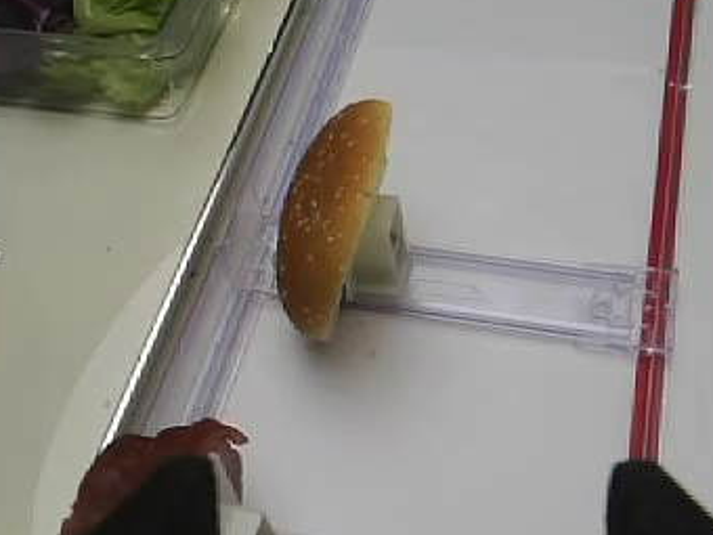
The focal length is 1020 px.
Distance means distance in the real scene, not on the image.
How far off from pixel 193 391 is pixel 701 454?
190 millimetres

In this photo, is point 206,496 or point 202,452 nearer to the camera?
point 206,496

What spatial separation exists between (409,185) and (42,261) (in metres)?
0.160

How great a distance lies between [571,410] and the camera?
37.8 cm

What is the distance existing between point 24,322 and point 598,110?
0.876 ft

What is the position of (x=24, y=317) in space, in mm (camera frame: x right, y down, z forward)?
(-135, 20, 427)

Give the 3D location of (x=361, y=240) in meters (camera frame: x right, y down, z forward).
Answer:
(0.002, -0.010, 0.383)

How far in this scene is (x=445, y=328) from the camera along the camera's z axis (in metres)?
0.405

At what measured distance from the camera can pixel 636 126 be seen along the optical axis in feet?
1.506

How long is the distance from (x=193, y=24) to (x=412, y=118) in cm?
10.8

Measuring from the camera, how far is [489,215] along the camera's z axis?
17.21 inches

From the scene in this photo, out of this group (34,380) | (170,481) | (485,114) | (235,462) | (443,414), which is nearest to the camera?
(170,481)

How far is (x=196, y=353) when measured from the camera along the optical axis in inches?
16.09

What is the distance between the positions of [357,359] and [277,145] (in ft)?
0.401

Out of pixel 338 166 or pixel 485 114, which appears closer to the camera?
pixel 338 166

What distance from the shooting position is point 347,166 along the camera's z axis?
0.354 m

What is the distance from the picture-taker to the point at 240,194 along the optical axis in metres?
0.453

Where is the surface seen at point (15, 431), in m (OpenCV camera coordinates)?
(-0.128, 0.061, 0.396)

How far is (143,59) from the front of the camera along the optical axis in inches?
17.76

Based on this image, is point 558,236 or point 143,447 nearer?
point 143,447

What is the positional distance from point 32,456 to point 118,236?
10.4 cm

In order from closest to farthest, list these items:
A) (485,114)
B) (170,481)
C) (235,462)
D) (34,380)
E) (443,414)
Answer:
(170,481) < (235,462) < (443,414) < (34,380) < (485,114)

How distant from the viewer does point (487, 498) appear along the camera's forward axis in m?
0.361
